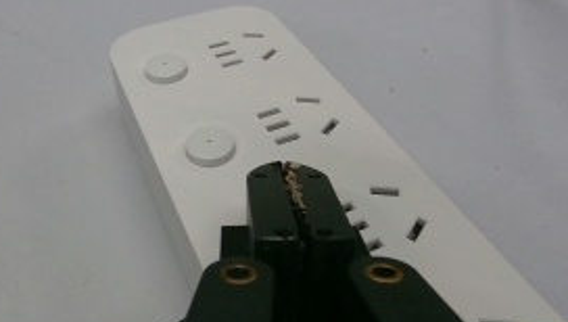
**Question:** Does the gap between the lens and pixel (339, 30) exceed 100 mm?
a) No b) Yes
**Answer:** b) Yes

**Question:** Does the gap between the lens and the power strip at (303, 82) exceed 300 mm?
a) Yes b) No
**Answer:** b) No

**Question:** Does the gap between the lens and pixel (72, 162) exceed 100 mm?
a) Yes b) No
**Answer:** a) Yes

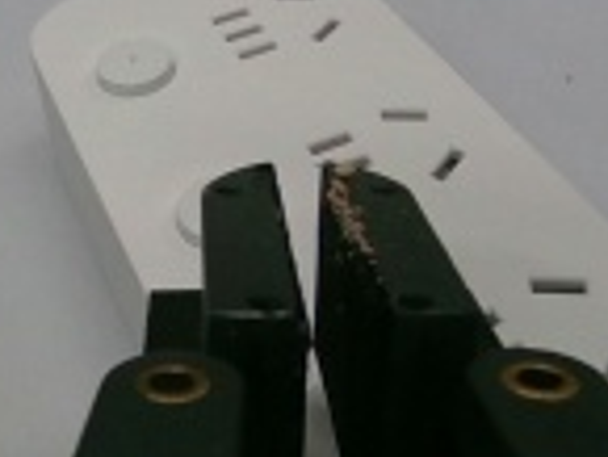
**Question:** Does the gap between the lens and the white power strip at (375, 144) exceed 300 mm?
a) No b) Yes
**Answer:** a) No

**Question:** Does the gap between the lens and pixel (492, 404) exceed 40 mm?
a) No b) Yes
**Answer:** b) Yes

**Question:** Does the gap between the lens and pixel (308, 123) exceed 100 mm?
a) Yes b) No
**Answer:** a) Yes

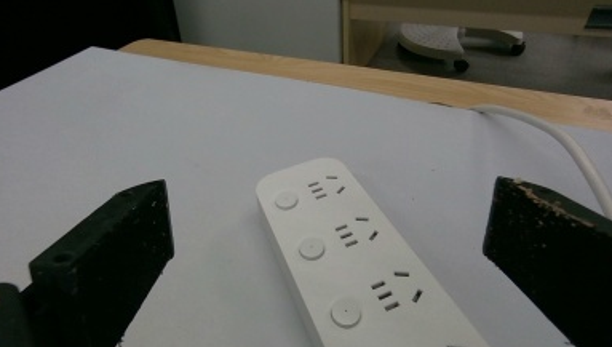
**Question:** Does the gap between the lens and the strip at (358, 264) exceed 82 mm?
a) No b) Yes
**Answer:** b) Yes

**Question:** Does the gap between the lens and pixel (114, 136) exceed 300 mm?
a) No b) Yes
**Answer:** b) Yes

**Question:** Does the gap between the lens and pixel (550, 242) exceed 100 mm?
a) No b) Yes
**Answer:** a) No

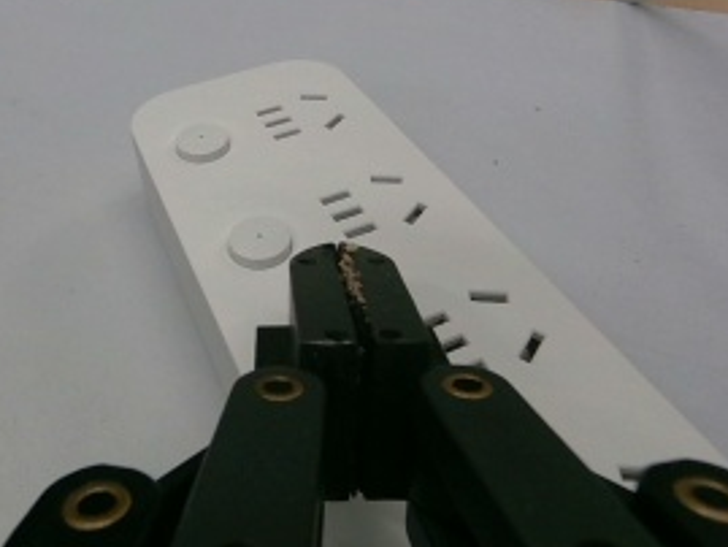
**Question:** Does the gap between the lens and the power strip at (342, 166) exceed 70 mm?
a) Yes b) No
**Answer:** a) Yes

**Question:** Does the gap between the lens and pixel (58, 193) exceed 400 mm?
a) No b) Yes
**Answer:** a) No

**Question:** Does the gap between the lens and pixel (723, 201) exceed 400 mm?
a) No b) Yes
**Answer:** a) No

